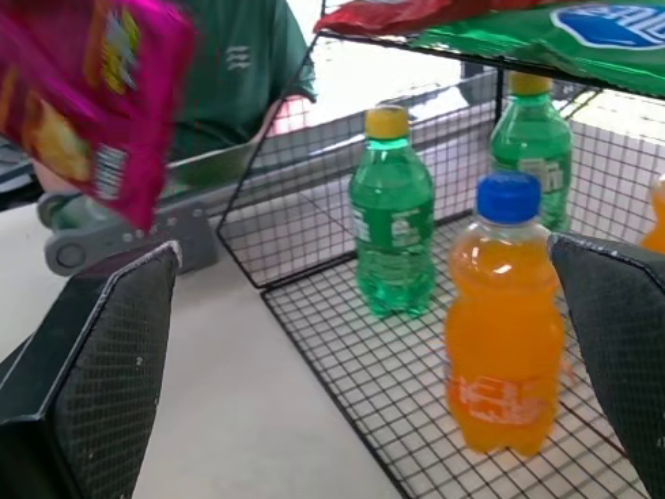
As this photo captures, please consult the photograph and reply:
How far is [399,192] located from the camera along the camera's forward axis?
362 mm

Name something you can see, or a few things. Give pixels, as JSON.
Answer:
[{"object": "green shirt", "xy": [223, 55]}]

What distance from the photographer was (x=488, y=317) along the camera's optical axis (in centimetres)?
25.9

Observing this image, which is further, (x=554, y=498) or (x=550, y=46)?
(x=554, y=498)

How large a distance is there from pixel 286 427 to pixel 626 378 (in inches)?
11.45

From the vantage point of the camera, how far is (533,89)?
0.383 metres

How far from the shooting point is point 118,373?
71 millimetres

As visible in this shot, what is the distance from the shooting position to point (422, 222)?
0.374 metres

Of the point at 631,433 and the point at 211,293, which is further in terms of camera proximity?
the point at 211,293

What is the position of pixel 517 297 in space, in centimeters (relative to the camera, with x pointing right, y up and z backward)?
(8.5, -2.2, -25.1)

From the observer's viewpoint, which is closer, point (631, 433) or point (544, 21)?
point (631, 433)

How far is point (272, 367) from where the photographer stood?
393mm

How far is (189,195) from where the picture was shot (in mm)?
502

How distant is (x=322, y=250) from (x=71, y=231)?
0.742 ft

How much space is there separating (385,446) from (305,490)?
0.053 meters

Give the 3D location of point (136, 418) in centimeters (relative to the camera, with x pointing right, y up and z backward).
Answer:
(-2.8, -2.4, -7.6)

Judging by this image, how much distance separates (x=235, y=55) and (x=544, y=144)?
0.668 metres

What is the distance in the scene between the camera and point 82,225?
0.454 m
